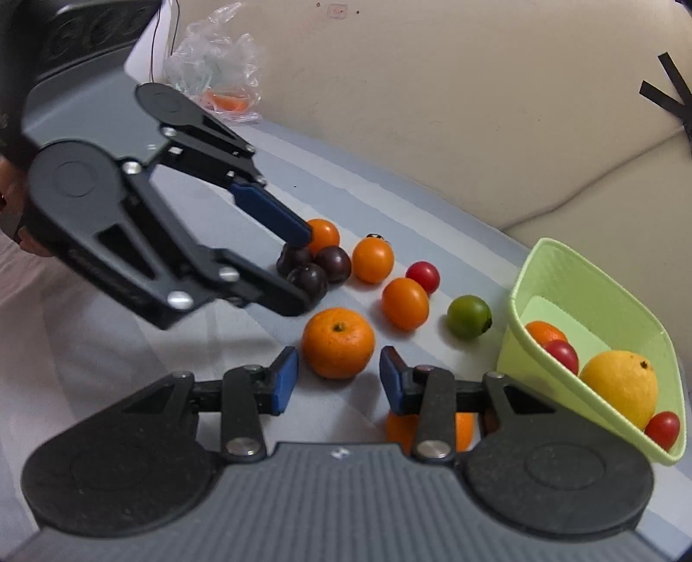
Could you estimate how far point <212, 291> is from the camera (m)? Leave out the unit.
0.123
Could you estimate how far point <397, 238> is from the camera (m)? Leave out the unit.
0.293
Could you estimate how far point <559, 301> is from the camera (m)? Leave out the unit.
0.256
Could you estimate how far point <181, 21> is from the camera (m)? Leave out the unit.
0.563
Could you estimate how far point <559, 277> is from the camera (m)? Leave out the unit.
0.251
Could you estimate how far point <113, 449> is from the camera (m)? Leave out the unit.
0.047
